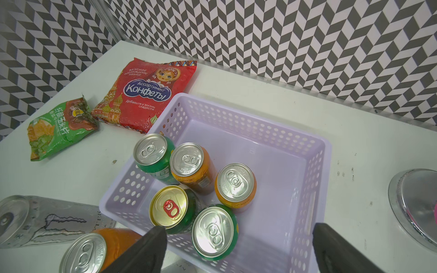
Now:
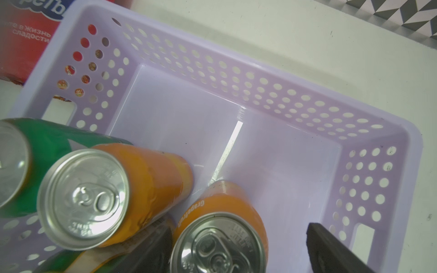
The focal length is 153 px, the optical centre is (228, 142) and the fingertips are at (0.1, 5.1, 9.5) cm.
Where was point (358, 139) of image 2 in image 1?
[309, 152]
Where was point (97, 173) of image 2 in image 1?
[191, 150]
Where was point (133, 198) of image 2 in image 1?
[203, 161]
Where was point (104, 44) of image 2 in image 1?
[181, 110]
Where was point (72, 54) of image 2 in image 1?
[170, 114]
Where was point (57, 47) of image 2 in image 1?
[166, 111]
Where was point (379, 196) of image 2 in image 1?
[318, 174]
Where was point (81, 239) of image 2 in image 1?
[183, 174]
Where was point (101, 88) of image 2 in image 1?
[174, 129]
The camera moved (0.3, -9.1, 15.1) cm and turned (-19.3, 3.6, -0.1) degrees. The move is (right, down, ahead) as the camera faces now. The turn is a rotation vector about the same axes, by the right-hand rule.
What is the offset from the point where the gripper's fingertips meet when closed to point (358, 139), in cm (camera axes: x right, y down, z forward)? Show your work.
Match in image 1: (309, 152)
Lens distortion: small
Corrected for the turn = (309, 152) rotated by (19.3, -3.6, 0.1) degrees = (300, 100)
Shift in x = 300 - 358 = -58 px
Pixels from centre = 300 - 228 = 72 px
Depth = (focal length * move right - pixels from centre * move ahead) / shift = (153 * 0.3 - 72 * 15.1) / (-58) = (45.9 - 1087.2) / (-58) = -1041.3 / (-58) = 18.0 cm
Right of the camera = (x - centre x) * depth / focal length = (358 - 228) * 18.0 / 153 = 15.3 cm
Down from the camera = (y - centre y) * depth / focal length = (139 - 142) * 18.0 / 153 = -0.4 cm
From the fingertips = (right, down, depth) - fingertips = (15.3, -0.4, 18.0) - (0.1, 5.1, 9.5) = (15.2, -5.5, 8.5) cm
Is that point where the fingertips would close? no
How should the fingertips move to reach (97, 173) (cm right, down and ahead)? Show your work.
Match in image 1: (191, 150)
Lens distortion: small
Corrected for the turn = (191, 150) rotated by (19.3, -3.6, 0.1) degrees = (179, 97)
Shift in x = 179 - 97 = 82 px
Pixels from centre = 179 - 228 = -49 px
Depth = (focal length * move right - pixels from centre * move ahead) / shift = (153 * 0.3 - (-49) * 15.1) / 82 = (45.9 - (-739.9)) / 82 = 785.8 / 82 = 9.6 cm
Right of the camera ~ -8.3 cm
Down from the camera ~ 1.8 cm
From the fingertips = (right, down, depth) - fingertips = (-8.3, 1.8, 9.6) - (0.1, 5.1, 9.5) = (-8.4, -3.3, 0.1) cm
Is that point where the fingertips would close? no
